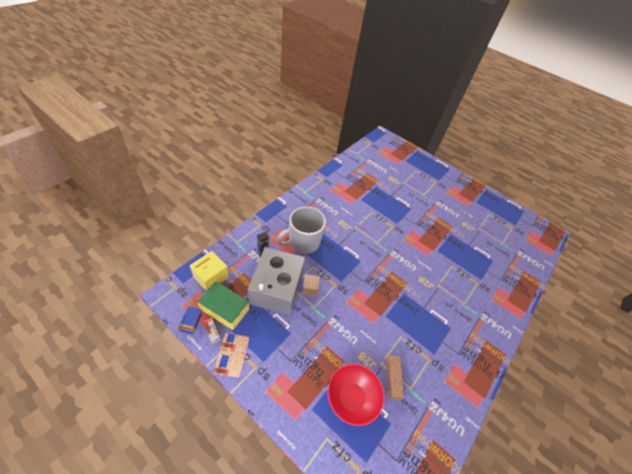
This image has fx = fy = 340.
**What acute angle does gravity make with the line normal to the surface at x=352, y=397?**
0°.

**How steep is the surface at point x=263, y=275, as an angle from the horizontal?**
0°.

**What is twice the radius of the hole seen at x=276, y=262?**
3.4 cm.

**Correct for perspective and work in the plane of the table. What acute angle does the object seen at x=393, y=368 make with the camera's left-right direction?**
86°.

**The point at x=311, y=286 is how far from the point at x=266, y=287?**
11.4 cm.

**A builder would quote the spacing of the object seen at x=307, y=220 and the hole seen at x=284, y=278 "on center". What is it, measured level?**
17.2 cm.

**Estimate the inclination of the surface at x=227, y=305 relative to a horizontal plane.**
0°.

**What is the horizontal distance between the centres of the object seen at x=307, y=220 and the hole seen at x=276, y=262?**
14.0 cm.

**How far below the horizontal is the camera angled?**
52°.

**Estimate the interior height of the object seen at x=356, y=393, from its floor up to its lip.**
3.2 cm.

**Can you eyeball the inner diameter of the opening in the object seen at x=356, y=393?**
10.8 cm.

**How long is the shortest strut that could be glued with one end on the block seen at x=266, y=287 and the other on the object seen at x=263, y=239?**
1.8 cm.

